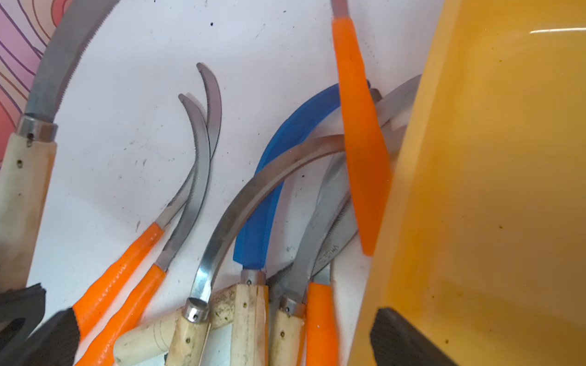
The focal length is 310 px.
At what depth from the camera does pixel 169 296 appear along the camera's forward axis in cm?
26.1

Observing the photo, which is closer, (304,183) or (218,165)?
(304,183)

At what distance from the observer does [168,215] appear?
28.0cm

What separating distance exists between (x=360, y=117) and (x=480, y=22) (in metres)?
0.085

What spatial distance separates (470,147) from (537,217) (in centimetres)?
4.6

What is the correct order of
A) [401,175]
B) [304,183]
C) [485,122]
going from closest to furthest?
[401,175], [485,122], [304,183]

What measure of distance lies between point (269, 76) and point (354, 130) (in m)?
0.111

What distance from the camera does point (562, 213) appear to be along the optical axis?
0.644 feet

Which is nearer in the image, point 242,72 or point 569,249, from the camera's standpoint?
point 569,249

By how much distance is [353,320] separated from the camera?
0.221 metres

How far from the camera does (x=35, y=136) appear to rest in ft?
0.410

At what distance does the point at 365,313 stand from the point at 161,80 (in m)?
0.312

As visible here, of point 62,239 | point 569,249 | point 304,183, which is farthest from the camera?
point 62,239

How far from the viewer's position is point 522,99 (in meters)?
0.214

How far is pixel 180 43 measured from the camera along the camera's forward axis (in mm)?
345

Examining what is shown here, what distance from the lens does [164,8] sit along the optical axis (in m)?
0.376

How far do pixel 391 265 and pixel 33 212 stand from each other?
0.171m

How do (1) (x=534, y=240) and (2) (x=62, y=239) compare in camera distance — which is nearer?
(1) (x=534, y=240)

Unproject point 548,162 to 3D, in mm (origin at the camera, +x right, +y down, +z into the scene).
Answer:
(136, -12, 203)

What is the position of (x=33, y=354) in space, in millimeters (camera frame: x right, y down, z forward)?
(-62, 39, 67)

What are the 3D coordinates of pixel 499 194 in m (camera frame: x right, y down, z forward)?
(0.114, 0.004, 0.208)

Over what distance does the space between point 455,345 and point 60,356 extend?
192mm

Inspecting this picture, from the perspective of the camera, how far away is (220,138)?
0.947 ft
